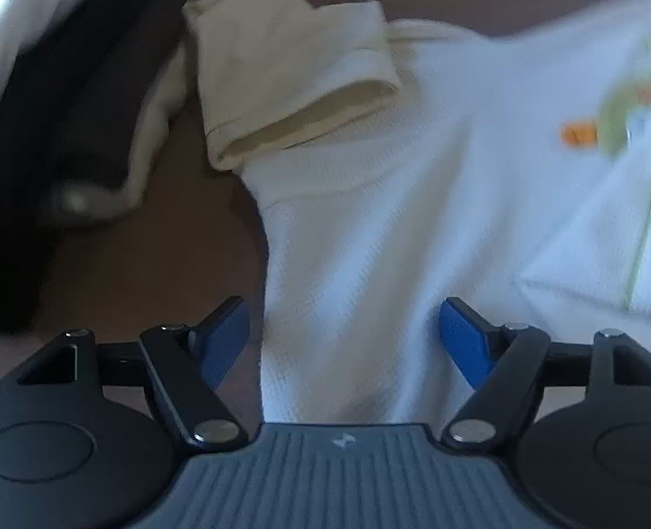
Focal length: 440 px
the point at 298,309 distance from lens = 7 inches
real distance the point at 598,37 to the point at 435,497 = 12 inches
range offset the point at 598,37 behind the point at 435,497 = 7 inches
